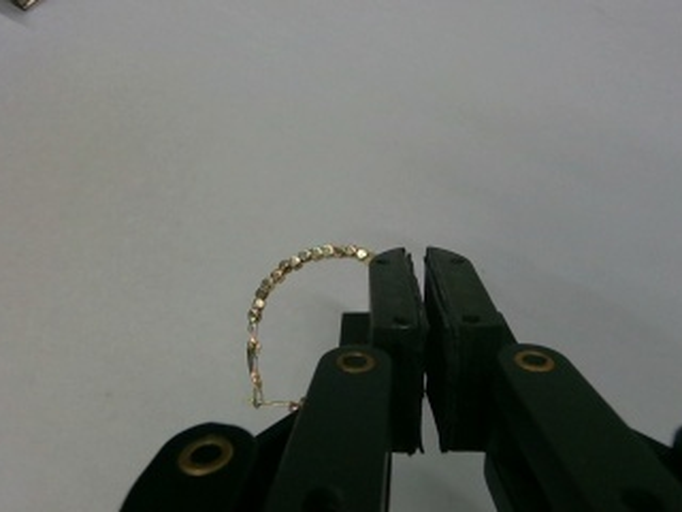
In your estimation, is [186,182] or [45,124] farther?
[45,124]

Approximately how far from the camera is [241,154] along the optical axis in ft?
0.63

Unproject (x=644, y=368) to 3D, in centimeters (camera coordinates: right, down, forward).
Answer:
(8.8, 3.2, 12.8)

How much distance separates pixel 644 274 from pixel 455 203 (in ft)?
0.21

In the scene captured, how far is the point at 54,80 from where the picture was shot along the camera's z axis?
23.5cm

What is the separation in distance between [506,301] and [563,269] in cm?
2.2

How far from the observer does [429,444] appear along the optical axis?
0.12 meters

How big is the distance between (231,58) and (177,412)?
160 millimetres

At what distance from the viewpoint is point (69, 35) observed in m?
0.25

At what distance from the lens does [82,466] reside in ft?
0.47

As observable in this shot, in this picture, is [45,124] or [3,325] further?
[45,124]

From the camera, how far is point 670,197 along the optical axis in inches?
5.94

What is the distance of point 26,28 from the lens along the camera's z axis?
0.853 feet

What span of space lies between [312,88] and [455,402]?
0.17m

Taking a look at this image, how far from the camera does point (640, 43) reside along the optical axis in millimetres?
185

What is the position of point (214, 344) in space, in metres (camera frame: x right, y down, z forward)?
(-0.041, 0.029, 0.155)

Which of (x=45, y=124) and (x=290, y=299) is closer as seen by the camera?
(x=290, y=299)

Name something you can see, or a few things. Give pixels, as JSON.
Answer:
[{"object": "gold bracelet", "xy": [275, 286]}]
